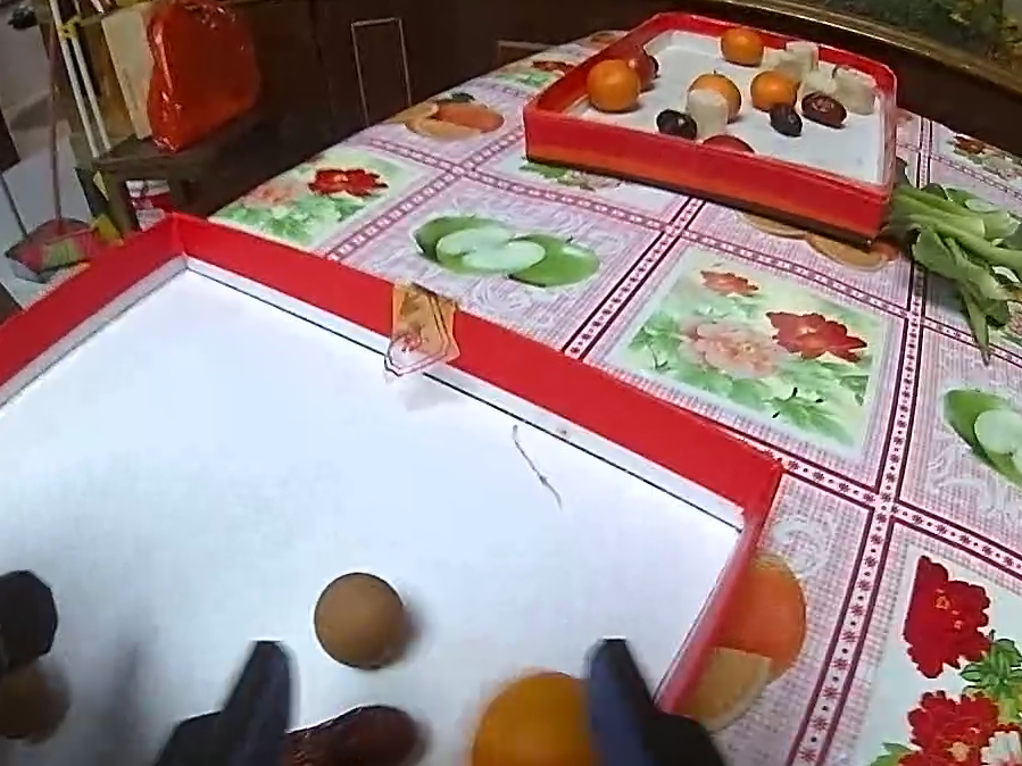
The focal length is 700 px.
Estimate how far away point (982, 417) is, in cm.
20.9
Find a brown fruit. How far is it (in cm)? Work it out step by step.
Location: (359, 621)
Endpoints: (326, 654), (399, 593)
Span in pixels = √((399 - 326)² + (654 - 593)²) = 95 px
True span ≈ 2.2 cm
Depth = focal length × true span / span in pixels = 700 × 2.2 / 95 = 16.2 cm
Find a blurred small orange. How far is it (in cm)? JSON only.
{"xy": [536, 762], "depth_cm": 12.8}
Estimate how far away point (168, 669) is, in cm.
16.9
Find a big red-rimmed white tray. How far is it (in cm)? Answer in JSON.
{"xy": [329, 279], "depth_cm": 24.3}
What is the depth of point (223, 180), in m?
1.210
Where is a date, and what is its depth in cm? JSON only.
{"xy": [348, 743], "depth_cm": 14.0}
